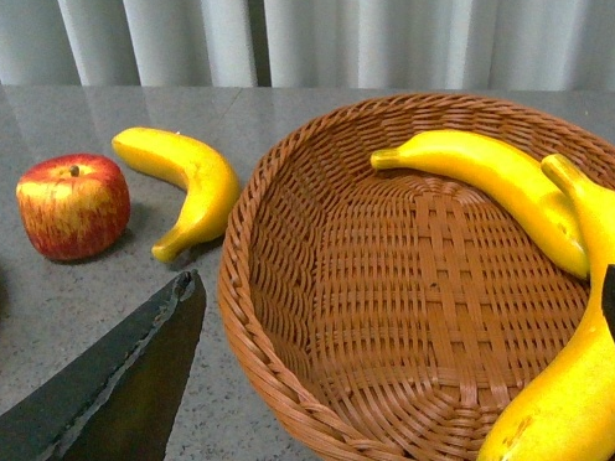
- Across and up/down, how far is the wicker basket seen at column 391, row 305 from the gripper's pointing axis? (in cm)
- The in-plane displacement from the gripper axis to the wicker basket seen at column 391, row 305 amounts to 1.6 centimetres right and 14.5 centimetres down.
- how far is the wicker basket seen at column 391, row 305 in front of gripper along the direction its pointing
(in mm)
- About 136 millimetres.
